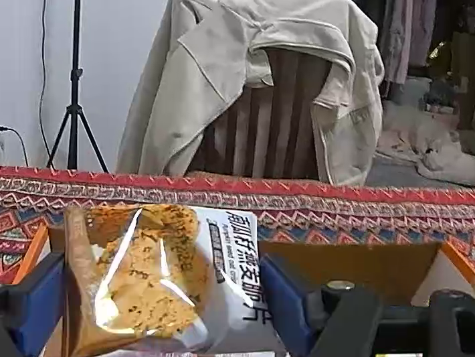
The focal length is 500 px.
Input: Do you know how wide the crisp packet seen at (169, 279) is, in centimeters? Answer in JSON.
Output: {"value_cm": 5.4}
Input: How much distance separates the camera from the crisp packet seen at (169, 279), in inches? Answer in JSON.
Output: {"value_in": 5.4}
